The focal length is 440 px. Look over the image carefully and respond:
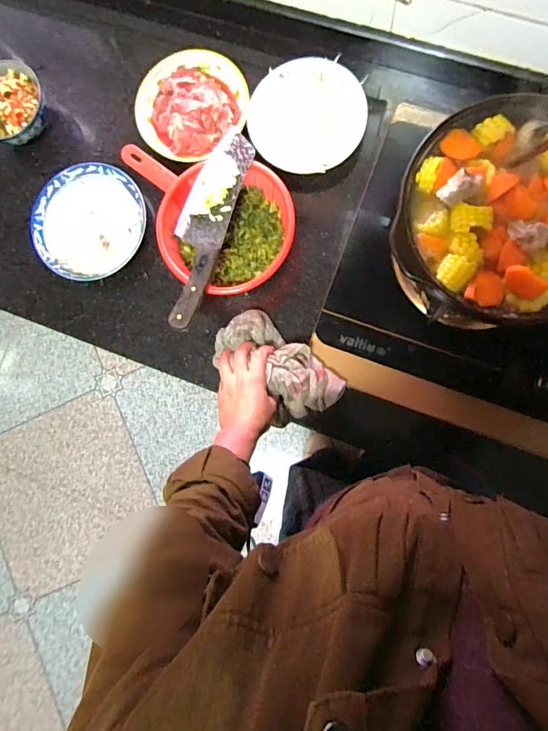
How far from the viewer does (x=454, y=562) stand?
0.273m

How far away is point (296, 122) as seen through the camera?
2.180ft

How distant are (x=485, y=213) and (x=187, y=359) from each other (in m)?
0.441

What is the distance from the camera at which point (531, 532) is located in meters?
0.269

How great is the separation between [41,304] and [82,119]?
0.304 metres

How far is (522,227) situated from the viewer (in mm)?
471

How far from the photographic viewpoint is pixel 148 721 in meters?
0.200

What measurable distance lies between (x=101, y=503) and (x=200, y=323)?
984 mm

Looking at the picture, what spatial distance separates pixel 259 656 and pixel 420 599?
97 mm

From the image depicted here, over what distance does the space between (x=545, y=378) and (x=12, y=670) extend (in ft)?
5.675

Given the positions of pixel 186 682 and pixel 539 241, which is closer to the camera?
pixel 186 682

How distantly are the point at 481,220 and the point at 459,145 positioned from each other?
9.5 cm

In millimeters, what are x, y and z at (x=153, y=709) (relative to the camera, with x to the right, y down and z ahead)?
(-56, 160, 204)

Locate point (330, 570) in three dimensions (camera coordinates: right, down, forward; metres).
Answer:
(0.034, 0.122, 0.262)

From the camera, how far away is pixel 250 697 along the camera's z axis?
0.219 m

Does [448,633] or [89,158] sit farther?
[89,158]

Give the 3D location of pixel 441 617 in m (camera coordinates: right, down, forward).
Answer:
(0.098, 0.147, 0.255)

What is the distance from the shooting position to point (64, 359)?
1.429 meters

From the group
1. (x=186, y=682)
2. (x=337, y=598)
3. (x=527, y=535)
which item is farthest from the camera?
(x=527, y=535)

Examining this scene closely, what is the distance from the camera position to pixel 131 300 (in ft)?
2.253

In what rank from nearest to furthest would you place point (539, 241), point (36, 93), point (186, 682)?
point (186, 682) → point (539, 241) → point (36, 93)

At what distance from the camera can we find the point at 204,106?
2.131ft

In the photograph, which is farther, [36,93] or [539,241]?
[36,93]
